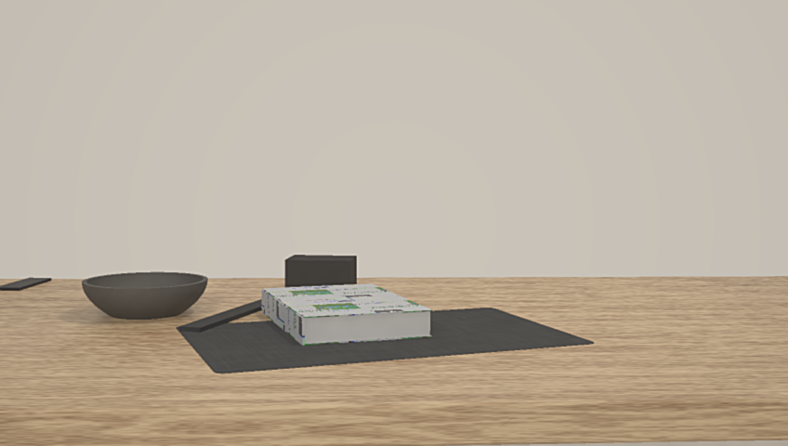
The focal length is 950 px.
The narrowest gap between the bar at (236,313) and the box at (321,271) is 1.6 inches.
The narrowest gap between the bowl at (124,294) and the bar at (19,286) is 7.1 inches.
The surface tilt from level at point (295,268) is 90°.
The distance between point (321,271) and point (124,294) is 10.0 inches.
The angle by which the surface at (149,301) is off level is 59°.
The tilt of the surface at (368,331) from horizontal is 90°.
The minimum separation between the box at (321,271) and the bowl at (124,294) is 4.6 inches.
